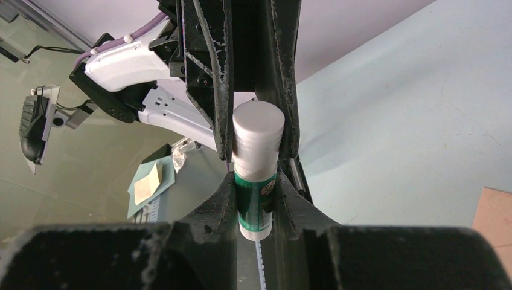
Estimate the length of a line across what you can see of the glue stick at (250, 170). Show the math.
Physical size ≈ 1.8 cm
Edges: (234, 170), (276, 171)
Size in pixels = sqrt((276 - 234)^2 + (171 - 170)^2) = 42 px
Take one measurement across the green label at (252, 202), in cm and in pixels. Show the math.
Physical size ≈ 1.3 cm
Edges: (237, 202), (272, 203)
Size in pixels = sqrt((272 - 237)^2 + (203 - 202)^2) = 35 px
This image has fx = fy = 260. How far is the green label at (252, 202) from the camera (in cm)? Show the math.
Distance = focal length * physical size / size in pixels = 260 * 1.3 / 35 = 9.7 cm
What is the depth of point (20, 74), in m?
0.788
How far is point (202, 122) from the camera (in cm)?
47.3
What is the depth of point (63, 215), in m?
1.433
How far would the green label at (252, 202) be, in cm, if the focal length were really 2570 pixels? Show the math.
Distance = focal length * physical size / size in pixels = 2570 * 1.3 / 35 = 95.5 cm
